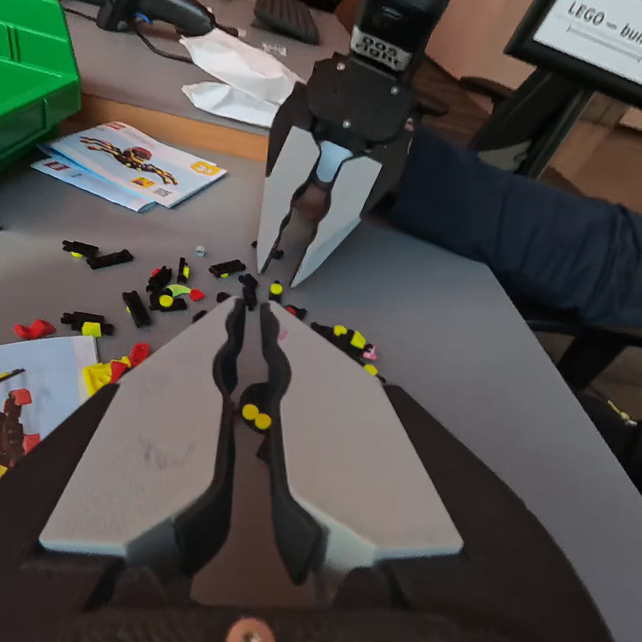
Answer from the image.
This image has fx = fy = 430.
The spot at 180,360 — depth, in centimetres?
9.8 centimeters
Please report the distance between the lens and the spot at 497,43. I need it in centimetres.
496.8 centimeters
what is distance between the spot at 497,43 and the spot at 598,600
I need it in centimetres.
583.7 centimeters
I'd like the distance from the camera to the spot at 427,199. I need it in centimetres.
41.3 centimeters
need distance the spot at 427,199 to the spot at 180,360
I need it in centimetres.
35.8 centimeters
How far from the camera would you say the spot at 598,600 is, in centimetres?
20.3 centimeters
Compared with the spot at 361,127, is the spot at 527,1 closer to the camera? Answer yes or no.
No
